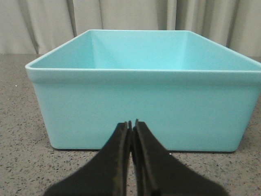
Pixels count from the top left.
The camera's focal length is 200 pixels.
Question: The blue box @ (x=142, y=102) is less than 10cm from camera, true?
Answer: no

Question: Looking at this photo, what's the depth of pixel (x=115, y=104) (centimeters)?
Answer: 20.4

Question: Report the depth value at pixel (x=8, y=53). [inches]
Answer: 27.0

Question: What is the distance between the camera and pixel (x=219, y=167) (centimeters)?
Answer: 21.5

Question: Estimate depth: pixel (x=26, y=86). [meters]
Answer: 0.420

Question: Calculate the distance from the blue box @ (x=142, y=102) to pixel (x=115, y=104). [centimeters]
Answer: 2.8

